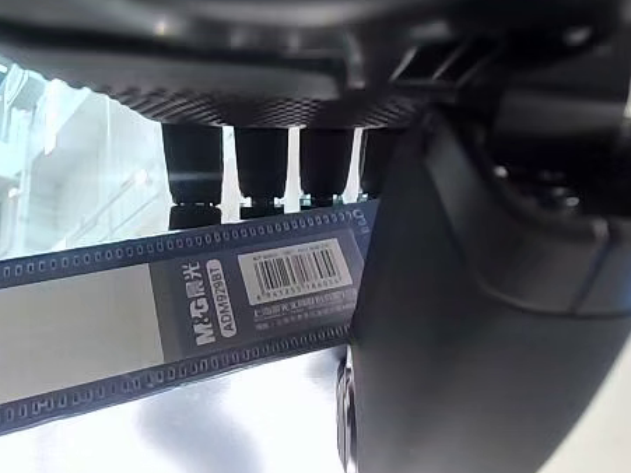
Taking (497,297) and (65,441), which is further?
(65,441)

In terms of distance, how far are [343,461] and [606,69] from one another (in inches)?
3.77

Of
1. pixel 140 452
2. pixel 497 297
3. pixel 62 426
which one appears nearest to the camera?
pixel 497 297

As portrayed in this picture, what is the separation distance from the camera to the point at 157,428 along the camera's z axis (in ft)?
0.30

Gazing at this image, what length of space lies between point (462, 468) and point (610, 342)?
1.25 inches

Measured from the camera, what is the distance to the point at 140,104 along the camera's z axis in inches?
2.98

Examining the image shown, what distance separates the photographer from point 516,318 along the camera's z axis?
46 millimetres

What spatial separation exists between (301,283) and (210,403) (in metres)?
0.03

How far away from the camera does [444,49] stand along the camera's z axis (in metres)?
0.05

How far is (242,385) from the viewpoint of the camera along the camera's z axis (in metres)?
0.09

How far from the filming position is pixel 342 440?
103mm

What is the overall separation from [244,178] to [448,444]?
0.09 metres

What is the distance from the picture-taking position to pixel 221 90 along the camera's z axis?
0.216ft

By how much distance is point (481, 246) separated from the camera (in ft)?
0.15

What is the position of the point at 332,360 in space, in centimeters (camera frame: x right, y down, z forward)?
(0.4, 2.8, 9.5)

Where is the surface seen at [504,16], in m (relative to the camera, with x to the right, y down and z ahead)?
(0.021, -0.024, 0.046)

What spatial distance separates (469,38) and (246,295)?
2.63 inches

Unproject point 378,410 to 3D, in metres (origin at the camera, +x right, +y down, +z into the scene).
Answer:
(0.010, 0.028, 0.068)

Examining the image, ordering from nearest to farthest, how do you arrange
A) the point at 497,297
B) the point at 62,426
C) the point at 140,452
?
the point at 497,297
the point at 62,426
the point at 140,452

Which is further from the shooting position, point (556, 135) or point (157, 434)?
point (157, 434)

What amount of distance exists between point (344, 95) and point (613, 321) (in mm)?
46

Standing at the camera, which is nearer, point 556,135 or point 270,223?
point 556,135

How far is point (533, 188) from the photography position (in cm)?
5.0
